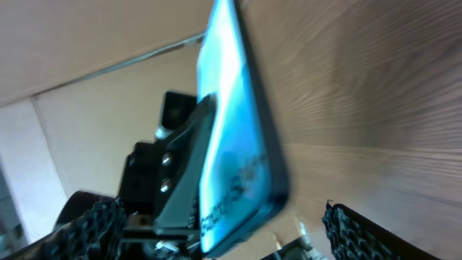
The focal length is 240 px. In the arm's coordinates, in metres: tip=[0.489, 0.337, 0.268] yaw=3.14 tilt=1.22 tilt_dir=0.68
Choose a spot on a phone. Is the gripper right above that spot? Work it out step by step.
Phone: at (244, 188)
Going straight down, the gripper lands at: (228, 215)
Error right in the picture ≈ -0.001 m
Error up in the picture ≈ 0.029 m
Picture right, in the arm's axes = (cos(yaw), sin(yaw)) = (cos(3.14), sin(3.14)) = (-1.000, 0.002)
Picture up, in the arm's axes = (-sin(yaw), cos(yaw)) = (-0.002, -1.000)
Move = error right × picture right + error up × picture up = -0.001 × (-1.000, 0.002) + 0.029 × (-0.002, -1.000) = (0.001, -0.029) m
Target = tip + move = (0.489, 0.337) + (0.001, -0.029) = (0.490, 0.308) m
Distance to move = √(0.001² + (-0.029)²) = 0.029 m
Lined up (within 0.02 m)? 0.029 ≥ 0.02, so no
